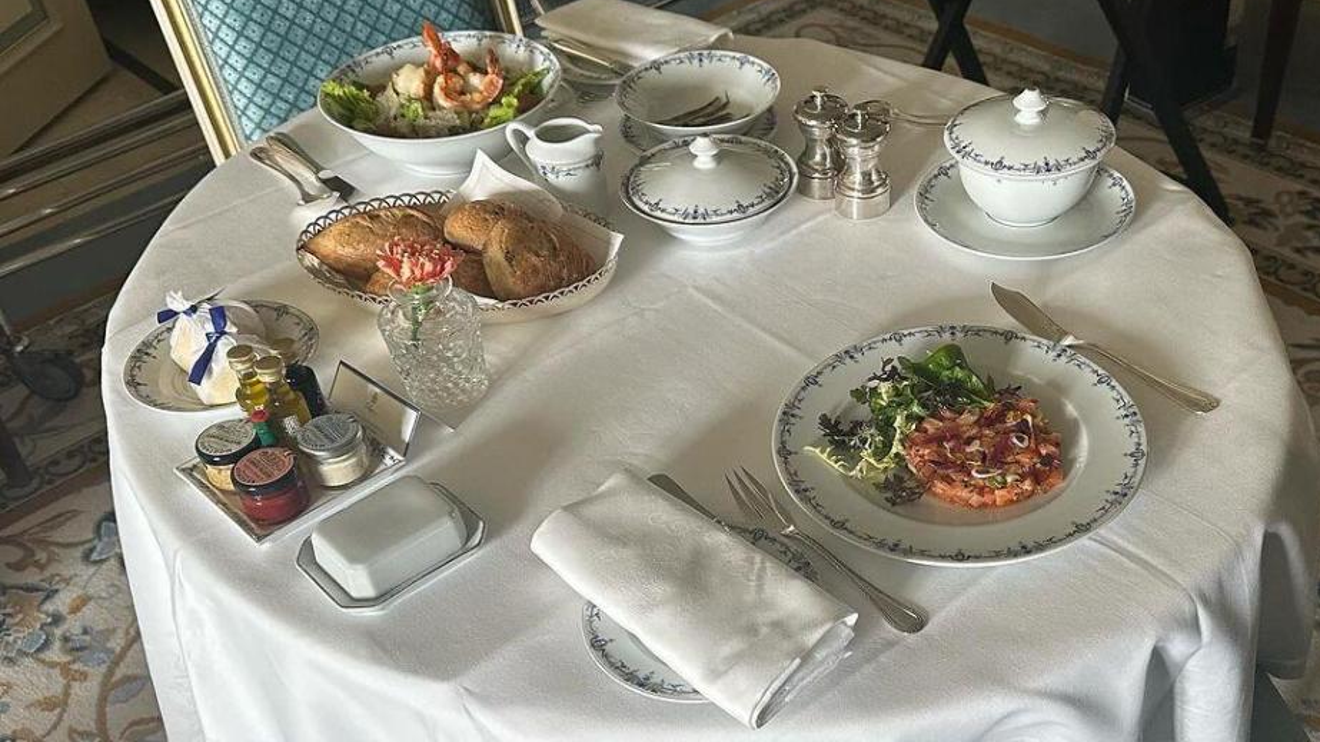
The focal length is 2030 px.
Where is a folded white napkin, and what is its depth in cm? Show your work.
Pixel: (697, 594)
Endpoints: (554, 512), (824, 674)
Size in the image = sqrt((824 - 554)**2 + (674 - 512)**2) = 315 px
Real size ~ 21.3 cm
Depth = focal length * real size / size in the image = 2030 * 21.3 / 315 = 137.3 cm
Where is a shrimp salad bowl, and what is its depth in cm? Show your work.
Pixel: (439, 96)
Endpoints: (322, 113), (559, 79)
Size in the image = sqrt((559 - 322)**2 + (113 - 79)**2) = 239 px
Real size ~ 22.4 cm
Depth = focal length * real size / size in the image = 2030 * 22.4 / 239 = 190.3 cm
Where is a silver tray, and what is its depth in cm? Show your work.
Pixel: (316, 492)
Endpoints: (215, 506), (405, 459)
Size in the image = sqrt((405 - 215)**2 + (506 - 459)**2) = 196 px
Real size ~ 14.6 cm
Depth = focal length * real size / size in the image = 2030 * 14.6 / 196 = 151.2 cm
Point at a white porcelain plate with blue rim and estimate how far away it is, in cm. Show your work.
Pixel: (937, 521)
Endpoints: (774, 456), (1146, 448)
Size in the image = sqrt((1146 - 774)**2 + (456 - 448)**2) = 372 px
Real size ~ 26.9 cm
Depth = focal length * real size / size in the image = 2030 * 26.9 / 372 = 146.8 cm
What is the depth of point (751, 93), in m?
1.928
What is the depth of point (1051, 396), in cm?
153.0
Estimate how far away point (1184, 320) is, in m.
1.605
